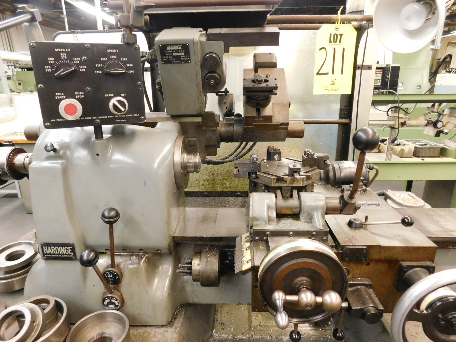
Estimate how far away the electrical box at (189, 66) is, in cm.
95.6
